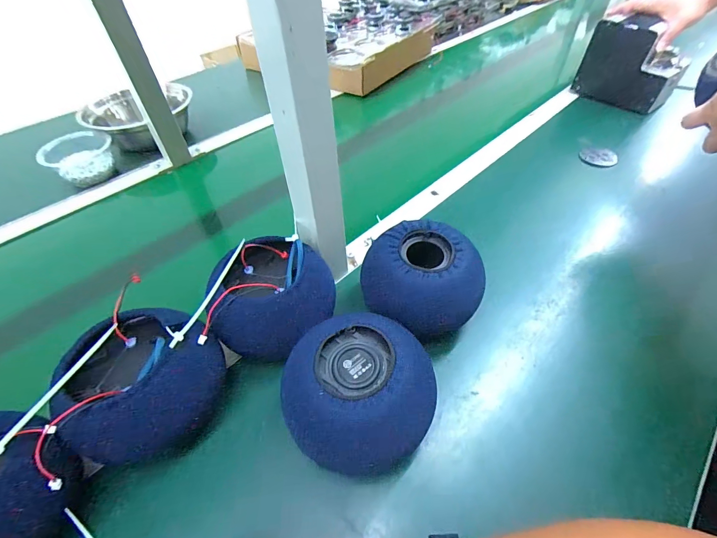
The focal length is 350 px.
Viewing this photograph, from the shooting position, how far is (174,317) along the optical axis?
371mm

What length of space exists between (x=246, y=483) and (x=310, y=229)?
0.28 metres

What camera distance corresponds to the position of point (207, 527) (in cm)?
33.2

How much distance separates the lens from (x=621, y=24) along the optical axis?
2.300 feet

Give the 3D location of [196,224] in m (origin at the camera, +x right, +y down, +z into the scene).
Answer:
(-0.339, -0.092, 0.738)

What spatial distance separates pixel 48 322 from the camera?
439 mm

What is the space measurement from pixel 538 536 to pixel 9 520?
0.41 m

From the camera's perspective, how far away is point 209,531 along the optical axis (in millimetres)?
332

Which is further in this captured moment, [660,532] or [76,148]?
[76,148]

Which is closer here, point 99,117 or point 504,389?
point 99,117

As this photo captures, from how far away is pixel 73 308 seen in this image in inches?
19.54

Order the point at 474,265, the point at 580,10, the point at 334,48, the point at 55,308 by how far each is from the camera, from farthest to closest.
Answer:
the point at 580,10
the point at 334,48
the point at 55,308
the point at 474,265

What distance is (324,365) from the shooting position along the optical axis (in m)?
0.29

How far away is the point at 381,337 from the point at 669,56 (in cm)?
88.6

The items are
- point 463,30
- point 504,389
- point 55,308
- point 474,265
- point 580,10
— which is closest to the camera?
point 474,265

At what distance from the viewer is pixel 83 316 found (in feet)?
1.68

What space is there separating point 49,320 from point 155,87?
1.258 feet

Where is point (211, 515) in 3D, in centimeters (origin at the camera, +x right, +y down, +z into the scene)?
(-14.1, 23.7, 33.6)

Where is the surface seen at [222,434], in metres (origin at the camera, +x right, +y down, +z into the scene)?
(-0.138, 0.169, 0.356)

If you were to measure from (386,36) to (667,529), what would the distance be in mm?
985

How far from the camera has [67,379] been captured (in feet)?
0.92

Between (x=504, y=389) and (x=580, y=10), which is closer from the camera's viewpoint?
(x=504, y=389)

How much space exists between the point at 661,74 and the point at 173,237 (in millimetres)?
1035
